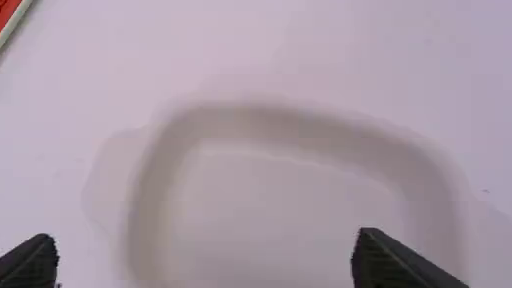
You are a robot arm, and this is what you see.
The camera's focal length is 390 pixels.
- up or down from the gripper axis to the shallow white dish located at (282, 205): down
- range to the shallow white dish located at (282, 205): 0.254 m
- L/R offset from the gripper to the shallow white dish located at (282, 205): right by 0.050 m
